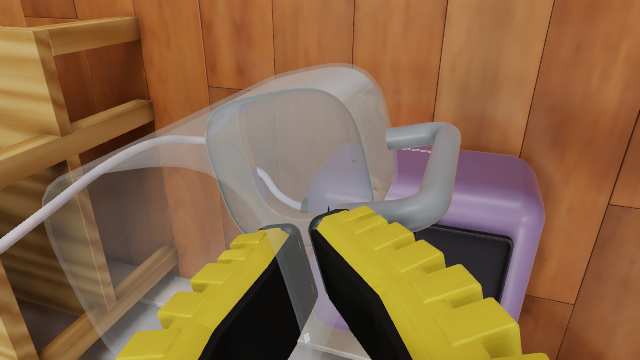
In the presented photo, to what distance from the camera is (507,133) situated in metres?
0.681

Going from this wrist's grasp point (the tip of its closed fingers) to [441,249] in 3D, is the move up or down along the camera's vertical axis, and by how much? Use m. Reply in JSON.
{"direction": "down", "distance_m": 0.066}

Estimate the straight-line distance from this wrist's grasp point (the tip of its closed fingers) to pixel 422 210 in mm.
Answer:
39

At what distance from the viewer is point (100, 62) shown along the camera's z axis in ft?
2.885

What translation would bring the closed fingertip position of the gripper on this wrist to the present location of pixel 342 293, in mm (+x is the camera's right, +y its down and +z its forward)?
(8, 4, -23)

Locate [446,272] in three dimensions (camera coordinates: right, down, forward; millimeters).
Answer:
(27, 19, 90)

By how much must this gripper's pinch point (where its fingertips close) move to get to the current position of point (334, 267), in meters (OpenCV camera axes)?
(0.006, -0.003, -0.025)

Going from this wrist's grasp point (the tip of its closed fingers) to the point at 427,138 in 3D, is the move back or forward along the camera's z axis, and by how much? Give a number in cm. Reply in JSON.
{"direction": "forward", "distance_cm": 8.1}

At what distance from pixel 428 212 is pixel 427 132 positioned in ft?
0.283

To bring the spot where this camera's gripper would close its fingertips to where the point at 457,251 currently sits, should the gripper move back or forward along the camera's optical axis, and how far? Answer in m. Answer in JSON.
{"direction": "forward", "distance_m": 0.428}

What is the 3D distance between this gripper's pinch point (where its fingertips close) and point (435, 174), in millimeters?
56

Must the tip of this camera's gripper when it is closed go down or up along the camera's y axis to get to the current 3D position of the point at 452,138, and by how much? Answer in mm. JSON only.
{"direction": "up", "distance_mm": 45}

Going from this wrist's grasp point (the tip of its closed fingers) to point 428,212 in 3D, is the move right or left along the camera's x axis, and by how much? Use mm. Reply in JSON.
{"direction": "right", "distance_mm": 38}

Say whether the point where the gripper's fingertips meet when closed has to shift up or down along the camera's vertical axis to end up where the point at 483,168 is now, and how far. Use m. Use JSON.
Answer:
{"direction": "up", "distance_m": 0.042}

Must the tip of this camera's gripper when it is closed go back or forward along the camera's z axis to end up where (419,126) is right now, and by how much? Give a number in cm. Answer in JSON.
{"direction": "forward", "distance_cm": 8.3}

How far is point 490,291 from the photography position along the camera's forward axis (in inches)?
22.63

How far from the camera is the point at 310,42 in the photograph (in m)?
0.722

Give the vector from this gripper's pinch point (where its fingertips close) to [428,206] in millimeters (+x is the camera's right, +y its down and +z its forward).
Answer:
(38, -17, 4)
